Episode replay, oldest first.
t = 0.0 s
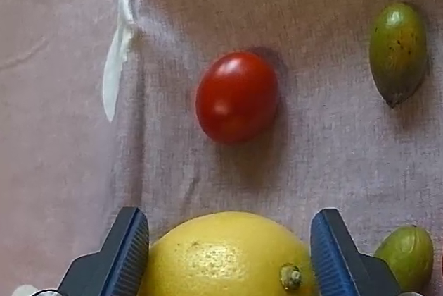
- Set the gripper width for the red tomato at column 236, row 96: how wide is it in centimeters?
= 3.0
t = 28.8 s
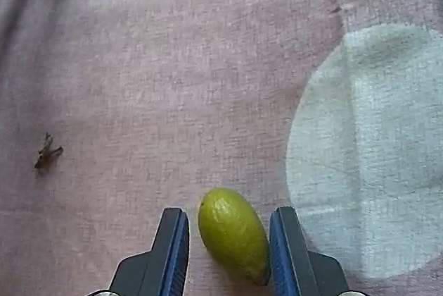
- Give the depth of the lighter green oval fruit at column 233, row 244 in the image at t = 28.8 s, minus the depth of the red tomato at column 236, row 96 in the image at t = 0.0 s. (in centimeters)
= -3.4
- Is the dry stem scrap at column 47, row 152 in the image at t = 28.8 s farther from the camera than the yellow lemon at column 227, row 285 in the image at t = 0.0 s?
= Yep.
